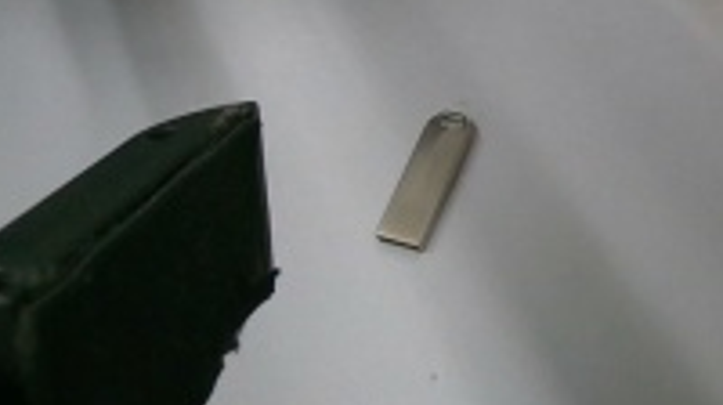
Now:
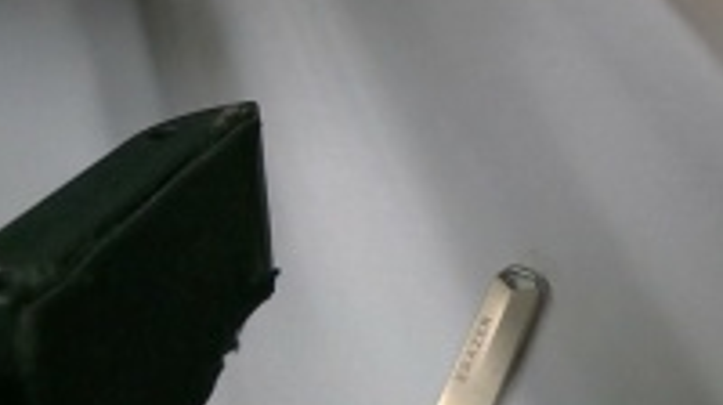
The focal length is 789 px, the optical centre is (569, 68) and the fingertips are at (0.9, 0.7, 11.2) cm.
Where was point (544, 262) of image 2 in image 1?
[472, 109]
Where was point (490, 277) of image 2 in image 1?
[424, 123]
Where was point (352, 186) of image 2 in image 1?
[297, 63]
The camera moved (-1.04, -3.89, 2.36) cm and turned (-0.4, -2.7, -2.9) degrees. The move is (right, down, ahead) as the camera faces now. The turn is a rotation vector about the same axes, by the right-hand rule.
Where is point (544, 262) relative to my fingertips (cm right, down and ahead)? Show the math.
Match in image 1: (472, 109)
Lens distortion: small
Corrected for the turn = (472, 109) rotated by (0.4, 2.7, 2.9) degrees = (508, 99)
Parallax in y = 99 - 262 = -163 px
Pixels from centre = 99 - 68 = 31 px
Depth = (focal length * move down - pixels from centre * move ahead) / parallax = (789 * (-3.89) - 31 * 2.36) / (-163) = (-3069.21 - 73.16) / (-163) = -3142.37 / (-163) = 19.3 cm
Right of the camera = (x - centre x) * depth / focal length = (544 - 569) * 19.3 / 789 = -0.6 cm
Down from the camera = (y - centre y) * depth / focal length = (262 - 68) * 19.3 / 789 = 4.7 cm
Offset = (right, down, depth) - fingertips = (-0.6, 4.7, 19.3) - (0.9, 0.7, 11.2) = (-1.5, 4.0, 8.1) cm
Between the fingers? no
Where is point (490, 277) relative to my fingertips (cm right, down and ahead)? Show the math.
Match in image 1: (424, 123)
Lens distortion: small
Corrected for the turn = (424, 123) rotated by (0.4, 2.7, 2.9) degrees = (460, 111)
Parallax in y = 111 - 277 = -166 px
Pixels from centre = 111 - 68 = 43 px
Depth = (focal length * move down - pixels from centre * move ahead) / parallax = (789 * (-3.89) - 43 * 2.36) / (-166) = (-3069.21 - 101.48) / (-166) = -3170.69 / (-166) = 19.1 cm
Right of the camera = (x - centre x) * depth / focal length = (490 - 569) * 19.1 / 789 = -1.9 cm
Down from the camera = (y - centre y) * depth / focal length = (277 - 68) * 19.1 / 789 = 5.1 cm
Offset = (right, down, depth) - fingertips = (-1.9, 5.1, 19.1) - (0.9, 0.7, 11.2) = (-2.8, 4.4, 7.9) cm
Between the fingers? no
